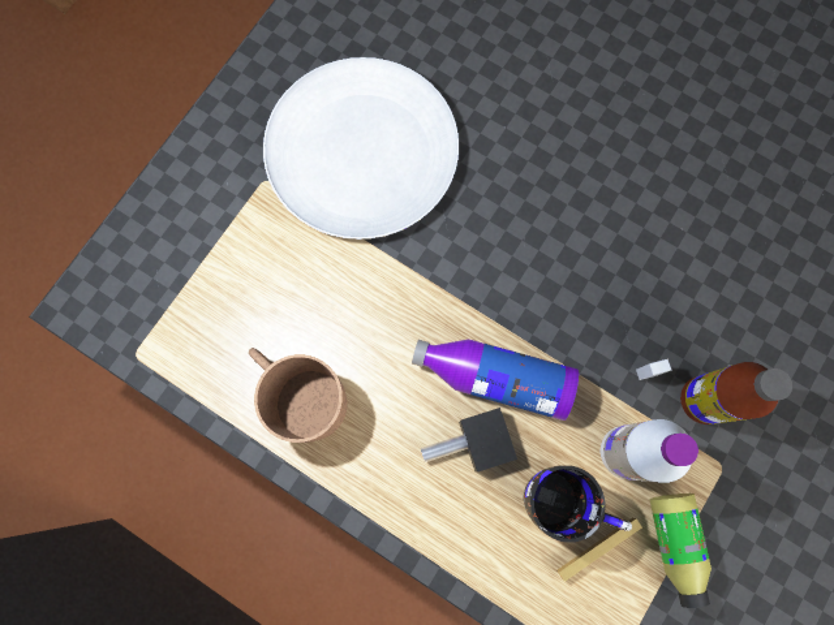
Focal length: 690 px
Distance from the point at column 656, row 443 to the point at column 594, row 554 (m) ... 0.18
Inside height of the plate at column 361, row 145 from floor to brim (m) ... 0.03
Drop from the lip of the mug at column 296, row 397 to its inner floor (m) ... 0.09
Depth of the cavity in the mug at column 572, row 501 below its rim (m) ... 0.09
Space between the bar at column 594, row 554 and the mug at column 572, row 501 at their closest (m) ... 0.02
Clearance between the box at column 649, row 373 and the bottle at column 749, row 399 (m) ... 0.03
